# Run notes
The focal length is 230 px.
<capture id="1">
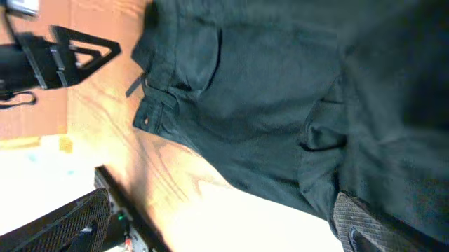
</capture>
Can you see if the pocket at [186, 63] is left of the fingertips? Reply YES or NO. YES
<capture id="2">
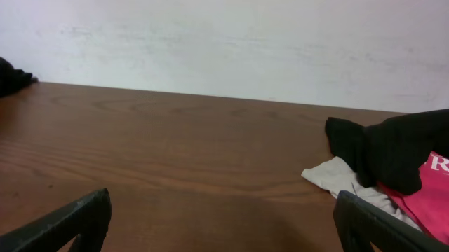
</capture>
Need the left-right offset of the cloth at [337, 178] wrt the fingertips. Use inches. right by 7.0
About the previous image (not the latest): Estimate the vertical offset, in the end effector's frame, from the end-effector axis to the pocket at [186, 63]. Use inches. up by 0.7
